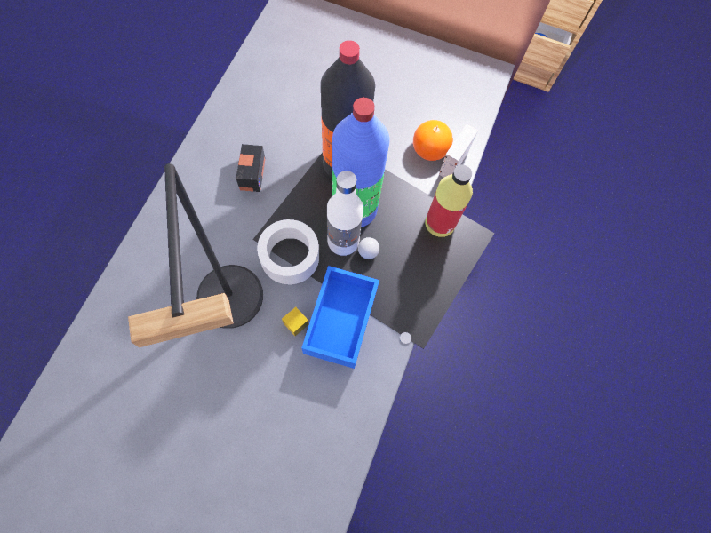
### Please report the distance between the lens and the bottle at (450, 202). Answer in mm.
883 mm

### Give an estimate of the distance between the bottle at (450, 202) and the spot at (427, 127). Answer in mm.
206 mm

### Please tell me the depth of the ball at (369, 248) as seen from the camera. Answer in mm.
953 mm

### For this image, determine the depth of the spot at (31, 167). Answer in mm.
1991 mm

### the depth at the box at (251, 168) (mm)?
991 mm

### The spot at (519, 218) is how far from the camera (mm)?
2003 mm

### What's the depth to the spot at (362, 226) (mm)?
1009 mm

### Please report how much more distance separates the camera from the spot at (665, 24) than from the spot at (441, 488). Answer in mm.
714 mm

